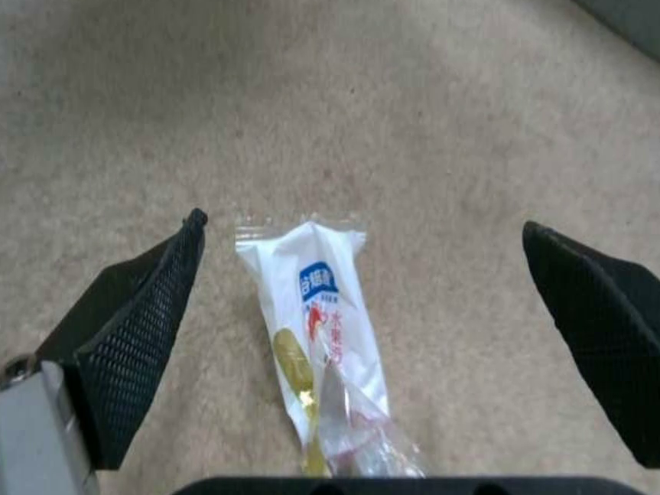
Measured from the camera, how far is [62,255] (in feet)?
0.549

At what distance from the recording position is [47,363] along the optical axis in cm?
6.8

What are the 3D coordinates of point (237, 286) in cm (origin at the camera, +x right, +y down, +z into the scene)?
(-4.5, 1.4, 18.1)

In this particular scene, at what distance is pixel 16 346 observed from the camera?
148 millimetres

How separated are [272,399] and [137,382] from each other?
8.8 cm

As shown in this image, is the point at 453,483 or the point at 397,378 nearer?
the point at 453,483

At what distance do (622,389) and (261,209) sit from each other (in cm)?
16.4

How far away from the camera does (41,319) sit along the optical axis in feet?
0.506

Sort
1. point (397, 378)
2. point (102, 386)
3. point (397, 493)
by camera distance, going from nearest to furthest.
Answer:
point (397, 493)
point (102, 386)
point (397, 378)

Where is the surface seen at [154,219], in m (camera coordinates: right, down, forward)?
(-0.087, -0.010, 0.185)

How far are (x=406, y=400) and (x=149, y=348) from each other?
124mm

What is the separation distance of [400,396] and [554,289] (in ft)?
0.295

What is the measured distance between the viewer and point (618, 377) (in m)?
0.080

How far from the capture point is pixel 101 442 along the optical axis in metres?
0.071

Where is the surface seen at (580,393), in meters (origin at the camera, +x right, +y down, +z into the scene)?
(0.136, 0.060, 0.198)

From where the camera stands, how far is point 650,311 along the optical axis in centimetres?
7.6

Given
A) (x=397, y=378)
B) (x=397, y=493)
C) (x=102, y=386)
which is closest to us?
(x=397, y=493)

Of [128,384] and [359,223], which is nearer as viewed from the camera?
[128,384]

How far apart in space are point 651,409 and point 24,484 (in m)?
0.111

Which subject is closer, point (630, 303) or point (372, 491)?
point (372, 491)

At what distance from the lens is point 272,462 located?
0.500 ft

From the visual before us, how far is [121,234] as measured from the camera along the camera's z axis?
0.584 feet

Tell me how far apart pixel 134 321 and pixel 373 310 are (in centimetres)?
12.9
